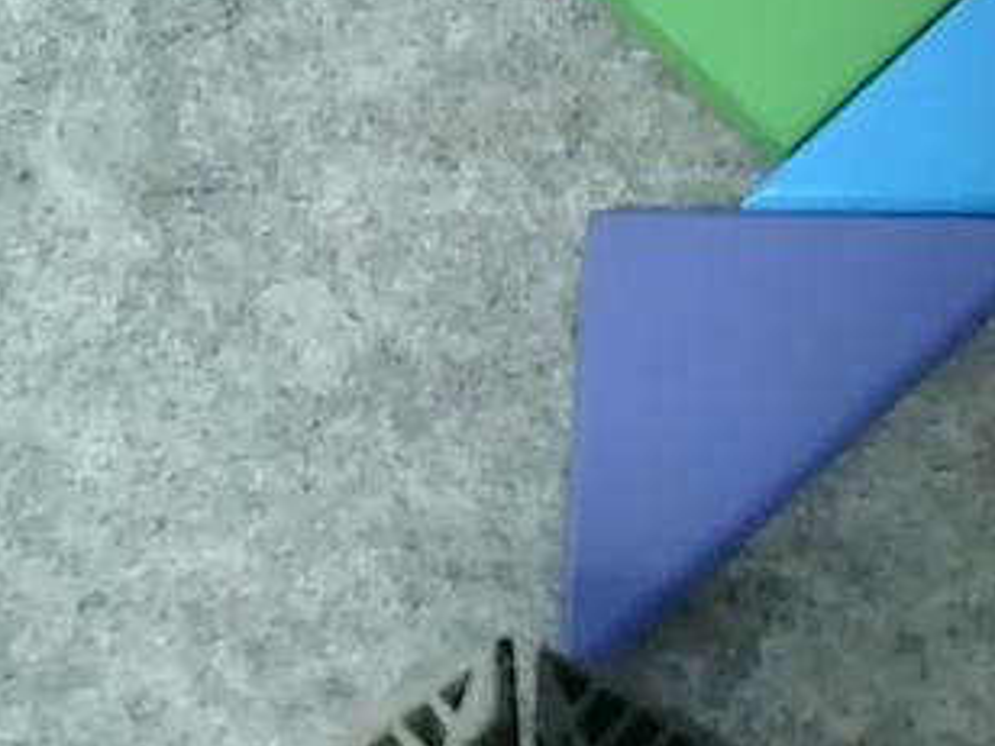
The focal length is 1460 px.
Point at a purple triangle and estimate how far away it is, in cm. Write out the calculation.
Location: (747, 340)
Edges: (615, 210), (837, 453)
Apparent span = √((837 − 615)² + (453 − 210)²) = 329 px
Real span ≈ 3.3 cm
Distance = focal length × real span / apparent span = 1460 × 3.3 / 329 = 14.6 cm
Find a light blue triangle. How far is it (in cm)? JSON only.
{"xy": [980, 121], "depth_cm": 14.2}
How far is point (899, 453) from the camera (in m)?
0.145
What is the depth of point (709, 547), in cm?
13.6
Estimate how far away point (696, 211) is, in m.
0.143
